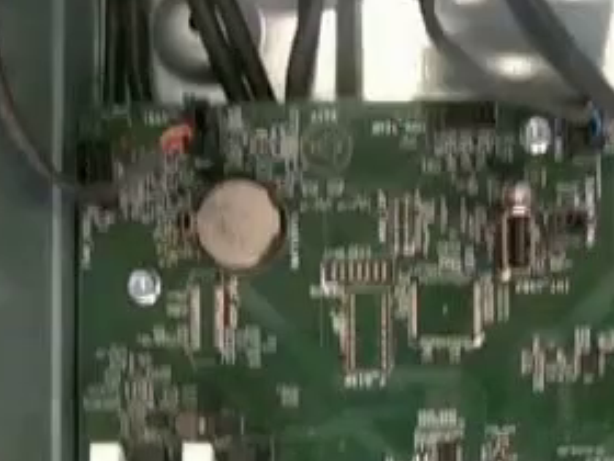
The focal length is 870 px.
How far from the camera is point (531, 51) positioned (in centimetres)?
22.3

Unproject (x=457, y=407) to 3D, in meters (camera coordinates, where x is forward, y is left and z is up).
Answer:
(0.202, -0.036, -0.042)

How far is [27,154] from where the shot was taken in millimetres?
187

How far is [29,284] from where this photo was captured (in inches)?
7.87

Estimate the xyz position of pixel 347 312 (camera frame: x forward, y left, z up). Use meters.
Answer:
(0.208, -0.010, -0.020)

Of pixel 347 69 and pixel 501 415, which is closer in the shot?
pixel 501 415

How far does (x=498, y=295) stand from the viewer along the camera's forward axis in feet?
0.669

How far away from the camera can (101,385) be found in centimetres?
21.4

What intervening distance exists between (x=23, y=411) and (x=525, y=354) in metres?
0.113

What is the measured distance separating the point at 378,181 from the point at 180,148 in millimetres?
47

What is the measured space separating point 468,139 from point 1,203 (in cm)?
10.4

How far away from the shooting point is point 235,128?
0.217 metres

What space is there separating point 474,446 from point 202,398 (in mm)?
66

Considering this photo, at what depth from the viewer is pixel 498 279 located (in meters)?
0.204

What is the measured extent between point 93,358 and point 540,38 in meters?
0.128

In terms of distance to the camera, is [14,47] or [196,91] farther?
[196,91]

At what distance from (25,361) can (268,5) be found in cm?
10.9

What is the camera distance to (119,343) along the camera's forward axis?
215mm

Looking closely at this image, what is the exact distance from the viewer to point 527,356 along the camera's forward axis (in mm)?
201

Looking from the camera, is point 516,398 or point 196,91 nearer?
point 516,398

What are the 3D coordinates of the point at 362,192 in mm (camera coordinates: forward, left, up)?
(211, -14, 9)
